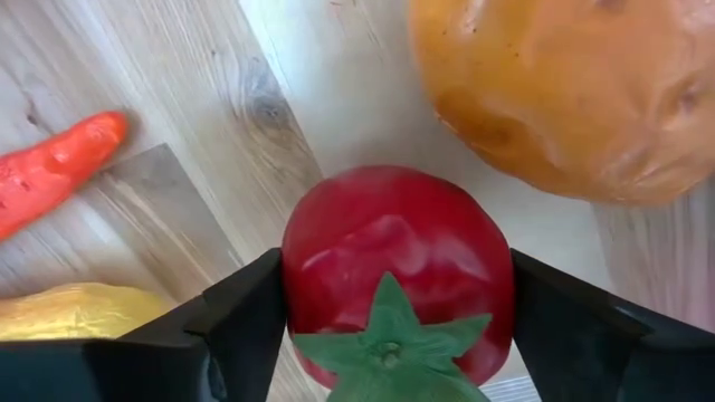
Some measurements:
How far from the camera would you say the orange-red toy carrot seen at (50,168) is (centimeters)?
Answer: Maybe 10.9 cm.
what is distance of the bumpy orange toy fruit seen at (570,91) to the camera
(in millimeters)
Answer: Estimated at 77 mm.
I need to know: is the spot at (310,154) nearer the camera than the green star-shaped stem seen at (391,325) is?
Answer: No.
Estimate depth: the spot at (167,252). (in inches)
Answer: I'd estimate 5.5 in.
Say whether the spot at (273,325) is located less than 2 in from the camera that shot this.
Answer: No.
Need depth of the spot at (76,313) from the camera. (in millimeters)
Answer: About 119 mm from the camera.
